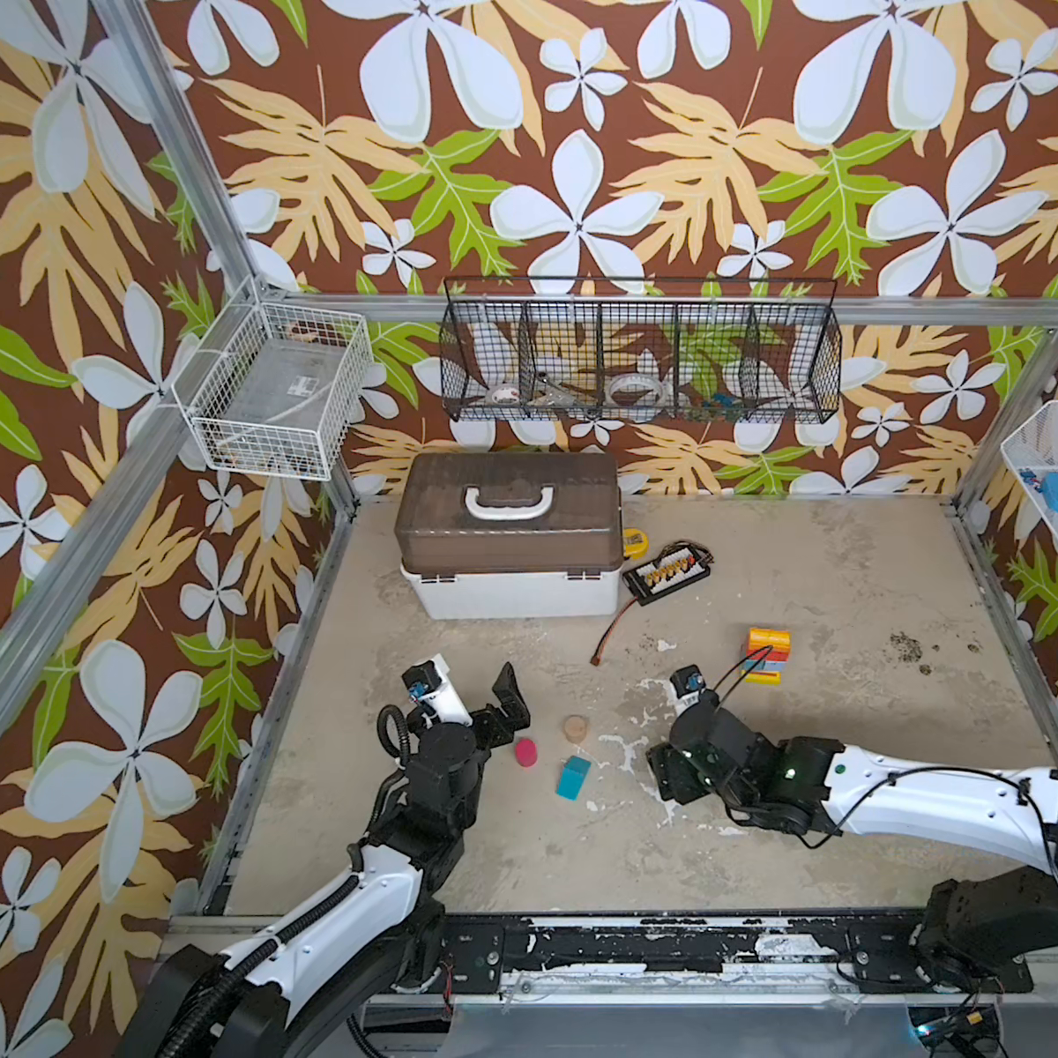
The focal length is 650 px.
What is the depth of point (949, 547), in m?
1.172
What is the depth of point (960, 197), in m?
0.848
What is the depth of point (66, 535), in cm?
62.1
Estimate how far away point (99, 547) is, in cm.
63.6
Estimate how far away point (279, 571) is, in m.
1.043
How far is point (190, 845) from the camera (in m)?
0.821
